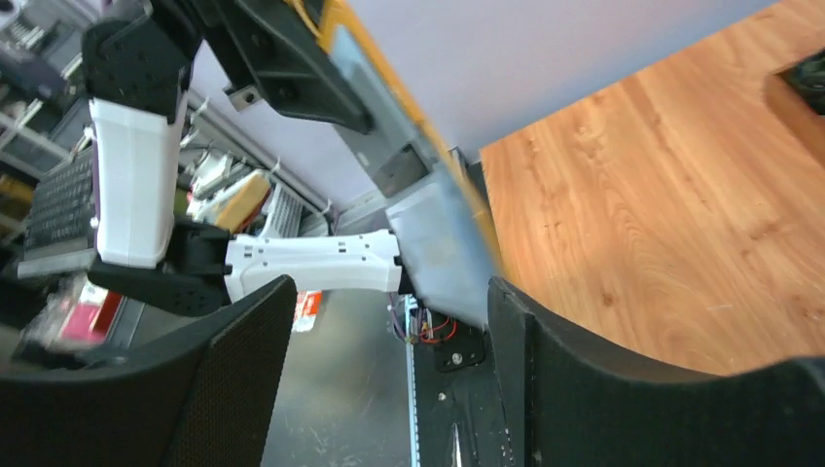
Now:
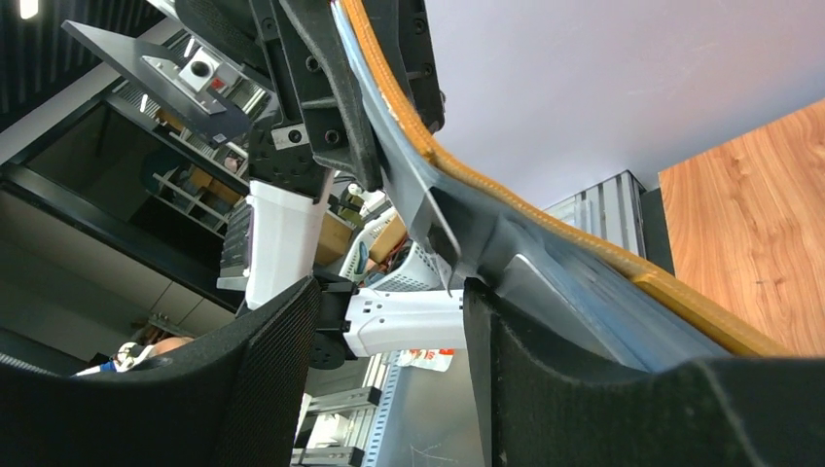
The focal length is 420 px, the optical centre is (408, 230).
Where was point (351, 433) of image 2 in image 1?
hidden
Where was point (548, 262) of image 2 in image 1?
moved
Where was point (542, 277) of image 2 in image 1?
moved
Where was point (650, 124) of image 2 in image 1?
[473, 110]
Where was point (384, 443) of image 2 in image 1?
hidden
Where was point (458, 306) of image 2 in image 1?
[336, 256]
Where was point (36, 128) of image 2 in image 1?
out of view
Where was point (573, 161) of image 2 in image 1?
hidden
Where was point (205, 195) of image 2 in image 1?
out of view
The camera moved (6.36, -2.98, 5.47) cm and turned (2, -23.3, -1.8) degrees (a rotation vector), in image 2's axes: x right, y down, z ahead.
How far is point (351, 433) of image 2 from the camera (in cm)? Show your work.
Match in image 1: hidden, so can't triangulate
Depth by eye: about 79.8 cm
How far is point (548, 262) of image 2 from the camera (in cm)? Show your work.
Match in image 1: it moved, so can't triangulate
Depth by eye: about 8.7 cm
